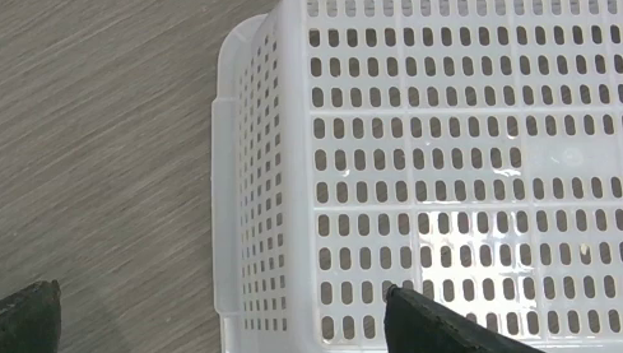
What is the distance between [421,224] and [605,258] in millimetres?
89

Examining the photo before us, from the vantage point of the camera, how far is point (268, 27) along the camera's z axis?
1.022 ft

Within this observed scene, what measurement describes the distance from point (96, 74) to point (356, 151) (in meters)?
0.200

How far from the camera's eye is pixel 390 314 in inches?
5.78

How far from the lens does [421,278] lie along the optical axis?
10.24 inches

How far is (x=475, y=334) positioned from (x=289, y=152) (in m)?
0.171

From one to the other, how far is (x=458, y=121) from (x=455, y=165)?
2.1 cm

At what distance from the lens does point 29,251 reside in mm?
331

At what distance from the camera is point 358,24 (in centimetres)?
28.8

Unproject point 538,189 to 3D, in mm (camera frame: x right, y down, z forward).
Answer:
(107, 7, 282)

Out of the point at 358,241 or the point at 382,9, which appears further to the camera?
the point at 382,9

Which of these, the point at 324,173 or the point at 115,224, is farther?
the point at 115,224

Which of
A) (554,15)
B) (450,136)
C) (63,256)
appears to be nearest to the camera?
(450,136)

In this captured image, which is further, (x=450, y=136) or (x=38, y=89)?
(x=38, y=89)

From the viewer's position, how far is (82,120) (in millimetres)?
357

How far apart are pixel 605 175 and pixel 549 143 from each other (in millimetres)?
30

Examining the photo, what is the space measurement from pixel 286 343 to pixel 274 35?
16.0cm

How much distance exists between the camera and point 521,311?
0.860ft

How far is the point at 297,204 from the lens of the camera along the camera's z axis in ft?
0.860

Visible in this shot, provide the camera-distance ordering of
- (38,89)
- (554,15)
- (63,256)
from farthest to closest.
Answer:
1. (38,89)
2. (63,256)
3. (554,15)

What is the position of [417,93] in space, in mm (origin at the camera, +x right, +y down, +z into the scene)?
(51, -40, 287)

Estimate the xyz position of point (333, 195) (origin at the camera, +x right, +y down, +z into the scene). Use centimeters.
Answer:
(0.9, 0.9, 26.4)

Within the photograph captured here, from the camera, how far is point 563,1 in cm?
30.6
